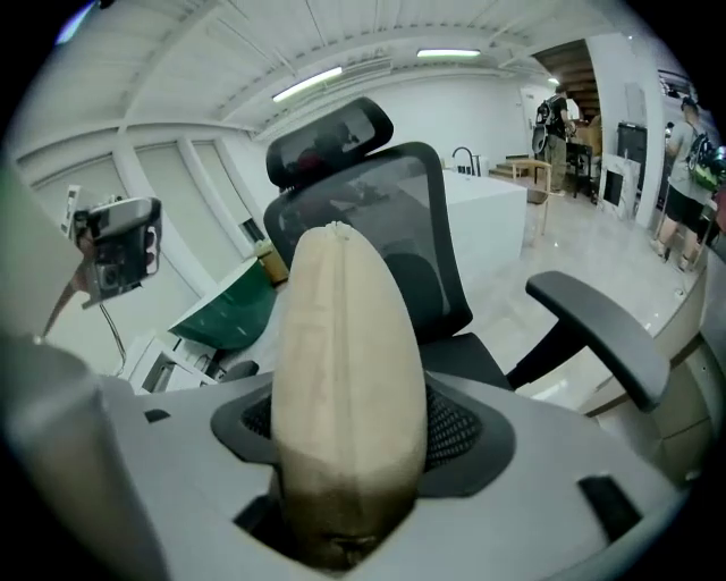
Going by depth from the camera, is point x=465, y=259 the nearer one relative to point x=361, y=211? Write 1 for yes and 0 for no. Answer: 0
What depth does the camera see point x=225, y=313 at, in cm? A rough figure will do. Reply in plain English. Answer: Point x=225, y=313 appears at a camera distance of 119 cm.
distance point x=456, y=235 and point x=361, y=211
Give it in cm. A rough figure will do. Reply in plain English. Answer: Point x=456, y=235 and point x=361, y=211 sit about 87 cm from each other.
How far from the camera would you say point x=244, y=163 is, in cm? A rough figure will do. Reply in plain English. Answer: The distance between the lens and point x=244, y=163 is 249 cm.
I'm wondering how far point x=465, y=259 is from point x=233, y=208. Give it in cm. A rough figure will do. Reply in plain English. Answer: The real-world distance between point x=233, y=208 and point x=465, y=259 is approximately 337 cm.
